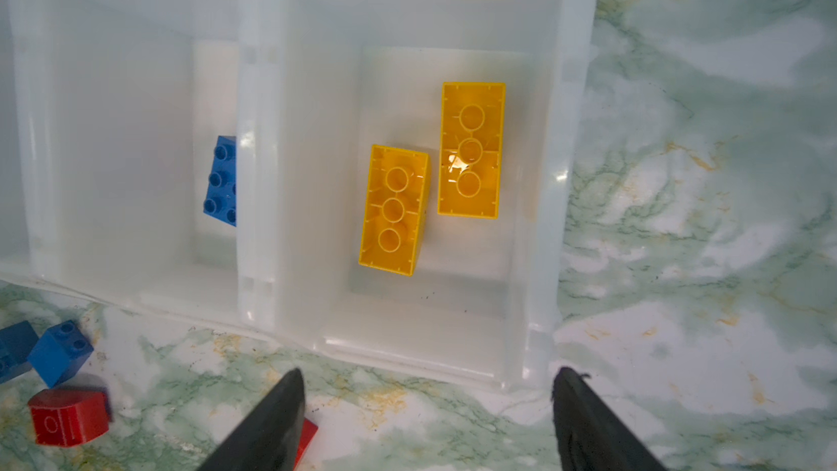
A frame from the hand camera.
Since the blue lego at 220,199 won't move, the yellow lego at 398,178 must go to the left in the image to meet it.
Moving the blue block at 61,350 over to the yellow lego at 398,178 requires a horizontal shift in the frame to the right.
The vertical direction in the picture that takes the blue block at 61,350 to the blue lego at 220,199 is up.
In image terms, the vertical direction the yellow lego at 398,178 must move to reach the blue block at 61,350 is down.
